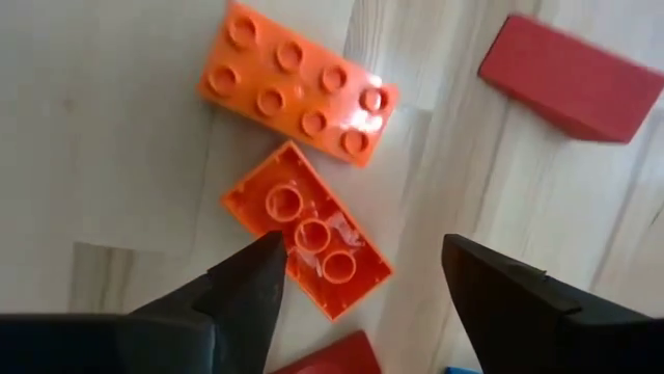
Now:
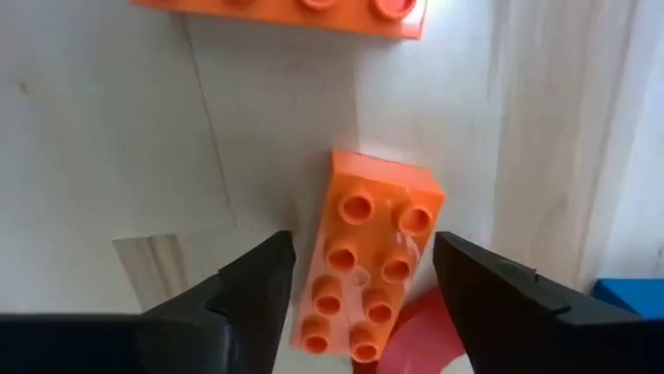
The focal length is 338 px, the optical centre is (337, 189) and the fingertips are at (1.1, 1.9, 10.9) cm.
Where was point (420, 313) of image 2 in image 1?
[313, 365]
